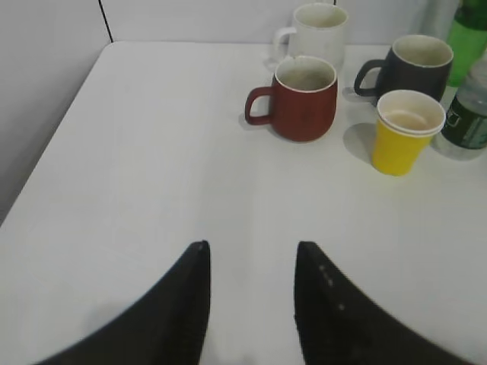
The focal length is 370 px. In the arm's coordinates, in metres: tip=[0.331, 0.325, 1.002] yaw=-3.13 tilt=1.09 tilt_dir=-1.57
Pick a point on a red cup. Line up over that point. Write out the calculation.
Red cup: pixel (301, 93)
Spot straight below the gripper: below the picture
Gap right in the picture ~ 0.067 m
Gap up in the picture ~ 0.307 m
Picture right, in the arm's axes = (cos(yaw), sin(yaw)) = (cos(-3.13), sin(-3.13)) = (-1.000, -0.012)
Picture up, in the arm's axes = (-sin(yaw), cos(yaw)) = (0.012, -1.000)
Move = gap right * picture right + gap up * picture up = 0.067 * (-1.000, -0.012) + 0.307 * (0.012, -1.000) = (-0.063, -0.308) m
Target = tip + move = (0.331, 0.325) + (-0.063, -0.308) = (0.268, 0.017) m
Length of the move = sqrt((-0.063)**2 + (-0.308)**2) = 0.314 m
Lined up before the move (within 0.02 m)? 0.314 >= 0.02, so no
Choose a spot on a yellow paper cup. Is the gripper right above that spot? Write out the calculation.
Yellow paper cup: pixel (412, 117)
Spot straight below the gripper: below the picture
Gap right in the picture ~ 0.198 m
Gap up in the picture ~ 0.292 m
Picture right, in the arm's axes = (cos(yaw), sin(yaw)) = (cos(-3.13), sin(-3.13)) = (-1.000, -0.012)
Picture up, in the arm's axes = (-sin(yaw), cos(yaw)) = (0.012, -1.000)
Move = gap right * picture right + gap up * picture up = 0.198 * (-1.000, -0.012) + 0.292 * (0.012, -1.000) = (-0.194, -0.294) m
Target = tip + move = (0.331, 0.325) + (-0.194, -0.294) = (0.137, 0.031) m
Length of the move = sqrt((-0.194)**2 + (-0.294)**2) = 0.352 m
Lined up (within 0.02 m)? 0.352 >= 0.02, so no
